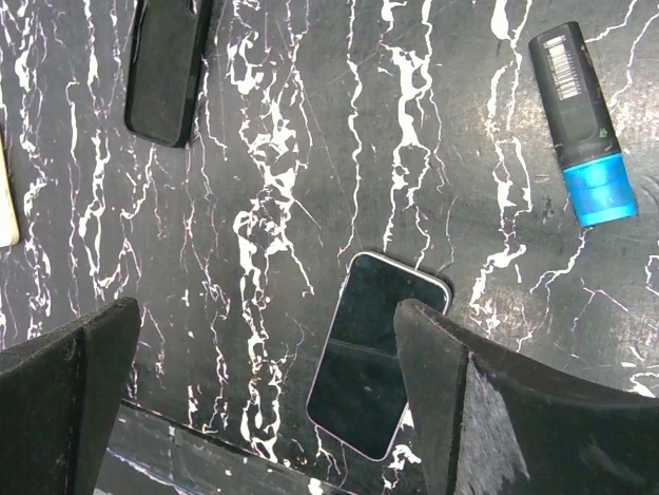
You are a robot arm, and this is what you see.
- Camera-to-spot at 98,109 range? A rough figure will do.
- ~0.43 meters
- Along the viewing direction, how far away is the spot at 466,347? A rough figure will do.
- ~0.10 meters
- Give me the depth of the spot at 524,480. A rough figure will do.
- ~0.07 meters
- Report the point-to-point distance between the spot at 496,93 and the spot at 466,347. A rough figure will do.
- ~0.22 meters
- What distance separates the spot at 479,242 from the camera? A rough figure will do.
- ~0.29 meters
